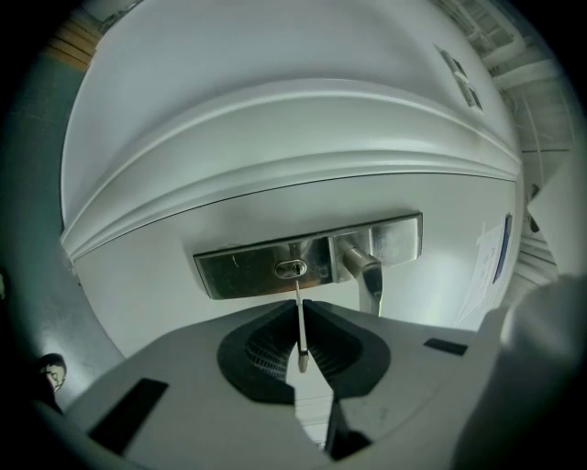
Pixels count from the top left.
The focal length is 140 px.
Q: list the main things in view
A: door, metal plate, lever handle, keyhole, key, gripper
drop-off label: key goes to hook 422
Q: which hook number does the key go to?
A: hook 422
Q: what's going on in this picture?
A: A gripper is holding a thin metal key up to the keyhole of a light-coloured door with a lever handle.
Q: Distance, the spot at <371, 162> to the lever handle at <369, 284>?
A: approx. 5.5 inches
Q: The keyhole at <291, 269> — depth?
A: approx. 6.3 inches
Q: Which one is deeper in the image, the steel lock plate at <241, 273> or the lever handle at <369, 284>?
A: the steel lock plate
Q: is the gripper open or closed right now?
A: It's closed on a thin metal key.
